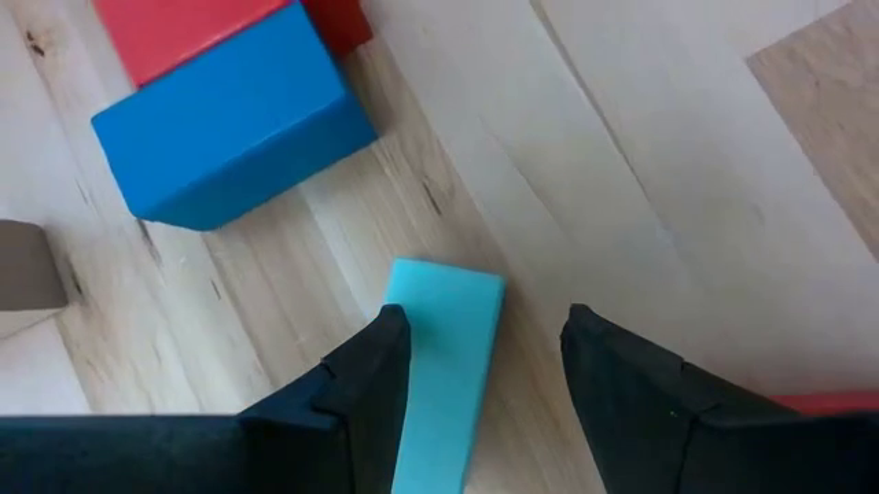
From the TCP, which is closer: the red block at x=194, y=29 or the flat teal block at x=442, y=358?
the flat teal block
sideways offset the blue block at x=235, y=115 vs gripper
left: 0.060 meters
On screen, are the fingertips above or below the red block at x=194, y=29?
below
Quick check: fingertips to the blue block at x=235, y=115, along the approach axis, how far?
approximately 0.014 meters
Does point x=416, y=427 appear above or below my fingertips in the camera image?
below
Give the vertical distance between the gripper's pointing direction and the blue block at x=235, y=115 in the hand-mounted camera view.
up: 0.050 meters
